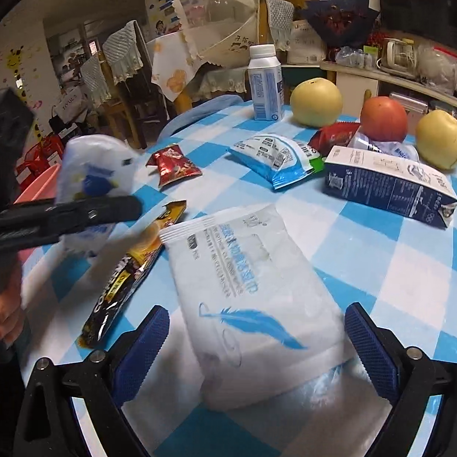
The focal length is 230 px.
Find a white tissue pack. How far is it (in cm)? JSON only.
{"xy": [264, 322], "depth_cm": 11.5}
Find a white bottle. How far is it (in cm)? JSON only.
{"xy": [264, 70], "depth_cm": 27.0}
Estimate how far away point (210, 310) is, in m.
0.124
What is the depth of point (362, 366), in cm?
10.9
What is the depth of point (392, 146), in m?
0.223
